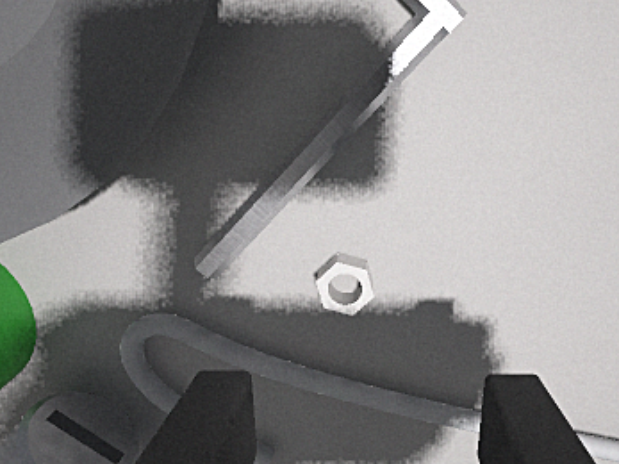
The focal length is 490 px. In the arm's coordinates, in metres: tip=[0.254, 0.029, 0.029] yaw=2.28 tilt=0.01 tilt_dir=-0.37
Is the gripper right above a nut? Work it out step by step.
Nut: at (345, 298)
Spot straight below the gripper: (370, 306)
Error right in the picture ≈ -0.007 m
Error up in the picture ≈ 0.004 m
Picture right, in the arm's axes = (cos(yaw), sin(yaw)) = (cos(2.28), sin(2.28)) = (-0.651, 0.759)
Picture up, in the arm's axes = (-sin(yaw), cos(yaw)) = (-0.759, -0.651)
Move = error right × picture right + error up × picture up = -0.007 × (-0.651, 0.759) + 0.004 × (-0.759, -0.651) = (0.002, -0.008) m
New position = tip + move = (0.254, 0.029) + (0.002, -0.008) = (0.256, 0.021) m
Length of the move = √(0.002² + (-0.008)²) = 0.008 m
Lined up (within 0.02 m)? 0.008 < 0.02, so yes
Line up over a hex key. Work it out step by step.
Hex key: at (363, 91)
Spot straight below the gripper: (370, 306)
Error right in the picture ≈ -0.002 m
Error up in the picture ≈ 0.054 m
Picture right, in the arm's axes = (cos(yaw), sin(yaw)) = (cos(2.28), sin(2.28)) = (-0.651, 0.759)
Picture up, in the arm's axes = (-sin(yaw), cos(yaw)) = (-0.759, -0.651)
Move = error right × picture right + error up × picture up = -0.002 × (-0.651, 0.759) + 0.054 × (-0.759, -0.651) = (-0.040, -0.037) m
New position = tip + move = (0.254, 0.029) + (-0.040, -0.037) = (0.214, -0.008) m
Length of the move = √((-0.040)² + (-0.037)²) = 0.054 m
Lined up before the move (within 0.02 m)? 0.054 ≥ 0.02, so no
